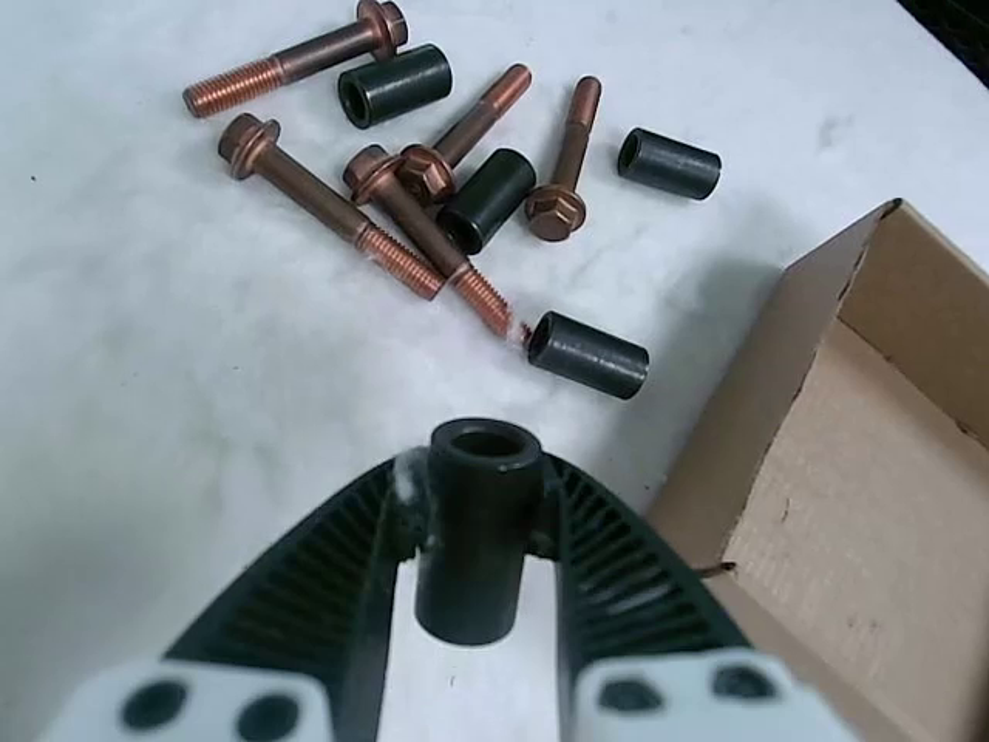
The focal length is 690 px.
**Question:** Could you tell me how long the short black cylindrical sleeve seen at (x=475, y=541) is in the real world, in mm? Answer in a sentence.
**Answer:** Taking its longest dimension, the short black cylindrical sleeve seen at (x=475, y=541) measures about 40 mm.

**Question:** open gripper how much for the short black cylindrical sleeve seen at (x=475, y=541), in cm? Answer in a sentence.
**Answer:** Side to side, the width of the short black cylindrical sleeve seen at (x=475, y=541) is about 1.9 cm.

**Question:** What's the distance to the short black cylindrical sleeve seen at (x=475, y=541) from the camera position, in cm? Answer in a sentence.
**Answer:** Relative to the camera, the short black cylindrical sleeve seen at (x=475, y=541) sits at a depth of 11.6 cm.

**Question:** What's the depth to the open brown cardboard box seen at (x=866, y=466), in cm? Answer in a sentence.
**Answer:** The camera is separated from the open brown cardboard box seen at (x=866, y=466) by 26.3 cm.

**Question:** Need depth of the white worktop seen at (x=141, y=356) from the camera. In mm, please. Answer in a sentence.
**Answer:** The white worktop seen at (x=141, y=356) appears at a camera distance of 183 mm.

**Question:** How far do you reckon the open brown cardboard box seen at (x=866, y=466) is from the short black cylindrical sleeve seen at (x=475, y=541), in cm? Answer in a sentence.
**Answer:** The actual distance between the open brown cardboard box seen at (x=866, y=466) and the short black cylindrical sleeve seen at (x=475, y=541) is close to 20.3 cm.

